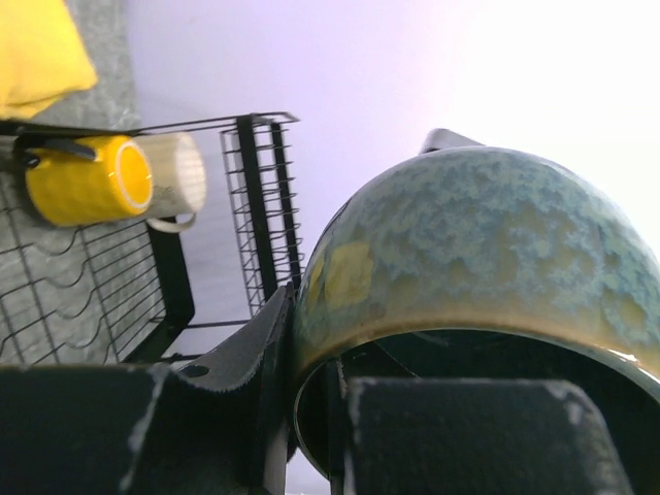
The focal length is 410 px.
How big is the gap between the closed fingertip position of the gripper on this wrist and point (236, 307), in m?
0.616

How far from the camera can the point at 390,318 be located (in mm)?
83

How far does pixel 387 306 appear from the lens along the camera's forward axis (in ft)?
0.277

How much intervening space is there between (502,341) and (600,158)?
0.696m

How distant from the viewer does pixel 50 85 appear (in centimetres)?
41.7

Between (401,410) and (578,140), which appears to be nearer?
(401,410)

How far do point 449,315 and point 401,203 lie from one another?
1.31 inches

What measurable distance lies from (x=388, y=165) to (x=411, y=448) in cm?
69.2

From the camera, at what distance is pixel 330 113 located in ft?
2.266

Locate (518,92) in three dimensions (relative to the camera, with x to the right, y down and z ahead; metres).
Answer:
(0.319, -0.265, 0.673)

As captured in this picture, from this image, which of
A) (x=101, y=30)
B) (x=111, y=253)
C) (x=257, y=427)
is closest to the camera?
(x=257, y=427)

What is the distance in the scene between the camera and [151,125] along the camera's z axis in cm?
69.6

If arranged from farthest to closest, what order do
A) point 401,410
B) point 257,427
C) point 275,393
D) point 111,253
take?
1. point 111,253
2. point 275,393
3. point 257,427
4. point 401,410

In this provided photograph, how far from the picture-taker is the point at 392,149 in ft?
2.274

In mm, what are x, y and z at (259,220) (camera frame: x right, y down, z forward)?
(-66, -29, 387)

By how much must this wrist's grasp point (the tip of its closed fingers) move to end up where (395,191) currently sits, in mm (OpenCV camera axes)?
(23, -33, -44)

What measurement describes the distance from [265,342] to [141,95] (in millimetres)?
727

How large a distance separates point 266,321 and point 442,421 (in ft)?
0.268

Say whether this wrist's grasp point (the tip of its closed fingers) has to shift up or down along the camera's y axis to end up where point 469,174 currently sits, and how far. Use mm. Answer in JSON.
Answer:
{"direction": "up", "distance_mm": 36}

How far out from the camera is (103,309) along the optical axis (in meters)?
0.480

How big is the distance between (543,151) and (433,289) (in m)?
0.715

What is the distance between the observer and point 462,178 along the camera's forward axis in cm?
9.9

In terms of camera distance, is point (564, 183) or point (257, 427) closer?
point (257, 427)

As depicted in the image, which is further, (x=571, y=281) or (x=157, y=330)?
(x=157, y=330)

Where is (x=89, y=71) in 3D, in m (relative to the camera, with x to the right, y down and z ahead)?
(-0.290, -0.216, 0.483)

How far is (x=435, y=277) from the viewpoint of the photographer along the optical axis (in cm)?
8.3

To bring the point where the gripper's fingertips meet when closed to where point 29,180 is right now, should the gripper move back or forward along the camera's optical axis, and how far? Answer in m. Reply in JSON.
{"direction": "forward", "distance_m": 0.230}
